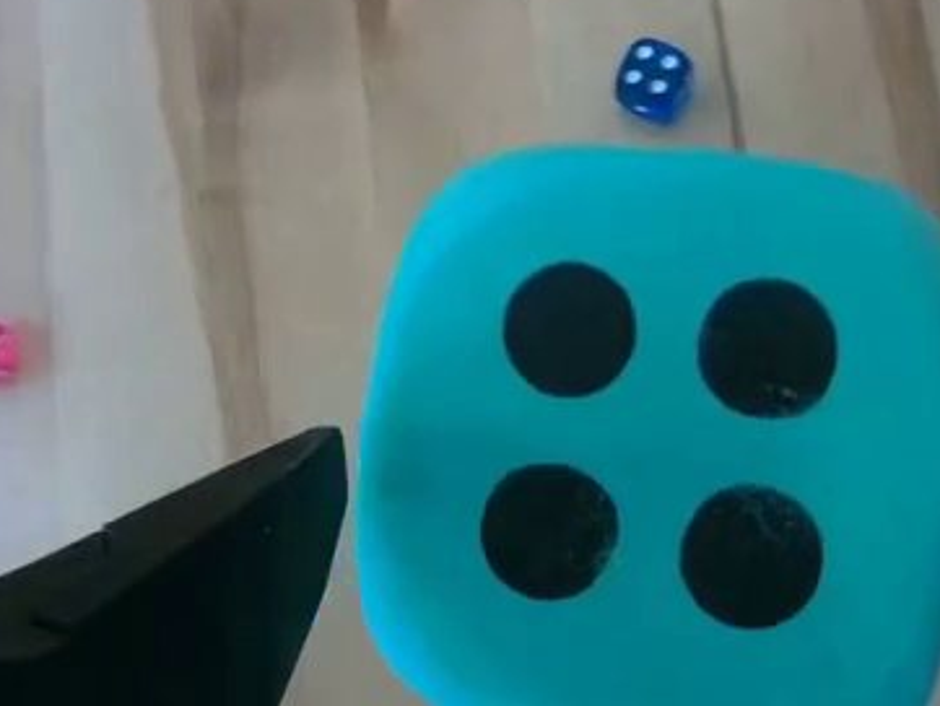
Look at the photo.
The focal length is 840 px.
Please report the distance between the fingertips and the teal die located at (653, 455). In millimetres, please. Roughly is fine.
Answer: 14 mm
